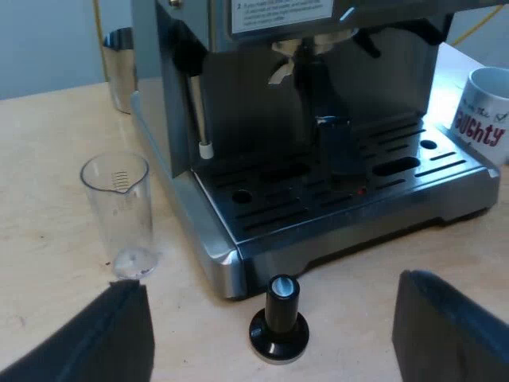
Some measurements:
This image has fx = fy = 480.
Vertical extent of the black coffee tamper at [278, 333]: 68 mm
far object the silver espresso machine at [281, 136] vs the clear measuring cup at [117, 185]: the silver espresso machine
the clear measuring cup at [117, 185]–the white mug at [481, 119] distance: 411 mm
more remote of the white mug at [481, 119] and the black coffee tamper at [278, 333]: the white mug
